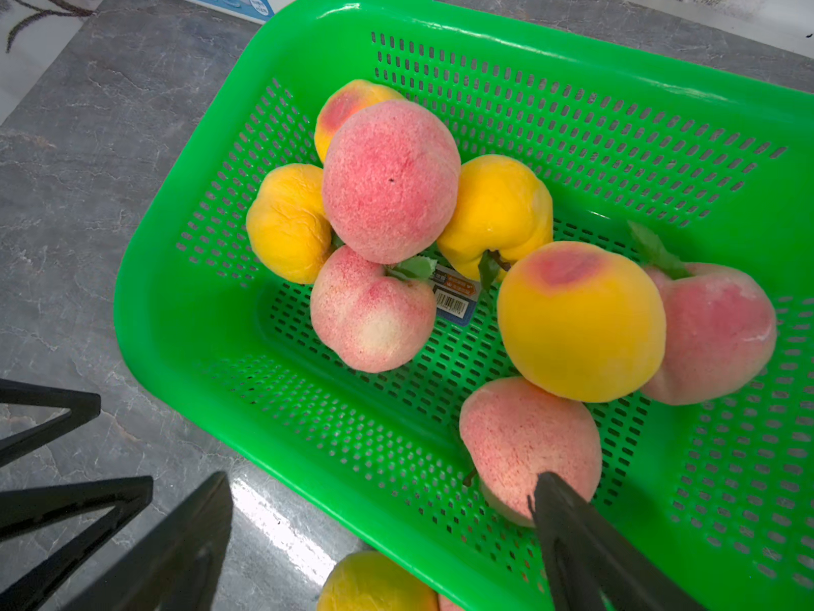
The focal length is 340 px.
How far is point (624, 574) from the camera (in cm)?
6.6
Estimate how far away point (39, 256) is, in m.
0.349
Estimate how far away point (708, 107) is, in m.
0.174
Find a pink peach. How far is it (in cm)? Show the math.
Pixel: (527, 444)
Edge pixels: (475, 467), (594, 422)
Span in pixels = sqrt((594 - 475)**2 + (467 - 422)**2) = 127 px
True span ~ 6.6 cm
Depth = focal length * true span / span in pixels = 340 * 6.6 / 127 = 17.7 cm
